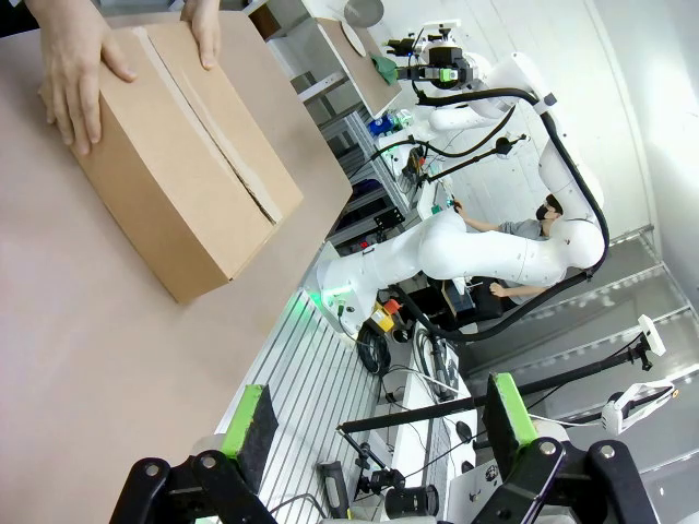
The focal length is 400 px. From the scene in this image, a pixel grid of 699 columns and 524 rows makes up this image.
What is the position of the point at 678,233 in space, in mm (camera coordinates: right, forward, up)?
(2839, 2564, 300)

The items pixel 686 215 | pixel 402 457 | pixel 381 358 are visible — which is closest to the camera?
pixel 402 457

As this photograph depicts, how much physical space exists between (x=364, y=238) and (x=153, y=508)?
260.4 cm

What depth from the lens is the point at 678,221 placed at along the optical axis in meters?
2.511

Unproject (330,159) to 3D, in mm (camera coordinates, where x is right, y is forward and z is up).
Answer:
(-51, 1033, 289)

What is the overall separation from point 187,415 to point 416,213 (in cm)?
186.4

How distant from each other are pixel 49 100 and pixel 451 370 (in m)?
1.364

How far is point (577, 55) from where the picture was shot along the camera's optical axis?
257.6 cm

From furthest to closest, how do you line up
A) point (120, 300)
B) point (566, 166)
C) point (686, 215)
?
point (686, 215)
point (566, 166)
point (120, 300)

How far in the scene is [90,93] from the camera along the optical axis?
31.6 centimetres

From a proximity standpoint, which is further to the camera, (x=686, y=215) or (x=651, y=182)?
(x=651, y=182)

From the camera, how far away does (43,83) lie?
0.355 metres

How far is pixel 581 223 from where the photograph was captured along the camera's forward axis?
704 mm

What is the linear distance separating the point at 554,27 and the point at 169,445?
11.708 feet

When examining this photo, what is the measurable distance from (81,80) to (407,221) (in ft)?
6.316

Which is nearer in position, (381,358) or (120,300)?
(120,300)

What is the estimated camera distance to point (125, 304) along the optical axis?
41.0 centimetres

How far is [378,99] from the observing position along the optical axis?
2.089 meters

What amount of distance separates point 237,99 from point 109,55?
0.243 meters

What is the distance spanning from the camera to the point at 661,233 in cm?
300.6

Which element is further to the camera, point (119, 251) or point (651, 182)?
point (651, 182)

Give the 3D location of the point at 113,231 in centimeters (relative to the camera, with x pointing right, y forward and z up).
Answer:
(-28.7, 42.1, 4.4)

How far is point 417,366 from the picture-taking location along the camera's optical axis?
1.180 m
